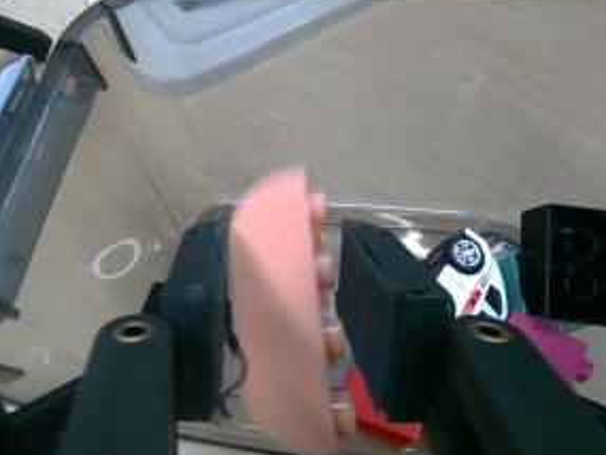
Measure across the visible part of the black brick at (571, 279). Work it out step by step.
Actual span ~ 4.7 cm
Edge pixels: (571, 207), (571, 322)
Span in the image = 322 - 207 = 115 px
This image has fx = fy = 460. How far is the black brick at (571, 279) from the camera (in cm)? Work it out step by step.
Distance = focal length * actual span / span in the image = 460 * 4.7 / 115 = 18.8 cm
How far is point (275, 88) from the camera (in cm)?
20.9
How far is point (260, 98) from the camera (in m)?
0.215
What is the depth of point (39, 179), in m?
0.152
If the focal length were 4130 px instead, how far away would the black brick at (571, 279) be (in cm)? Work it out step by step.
Distance = focal length * actual span / span in the image = 4130 * 4.7 / 115 = 168.8 cm
